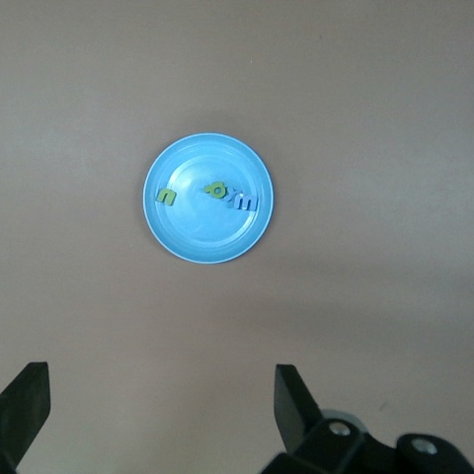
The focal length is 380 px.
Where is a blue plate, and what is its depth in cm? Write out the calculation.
Location: (207, 190)
Edges: (143, 198), (273, 198)
Apparent size = 273 - 143 = 130 px
Real size ≈ 20.0 cm
Depth = focal length · real size / apparent size = 380 · 20.0 / 130 = 58.5 cm
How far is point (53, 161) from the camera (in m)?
0.62
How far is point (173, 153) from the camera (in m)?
0.59
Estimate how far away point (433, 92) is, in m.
0.58
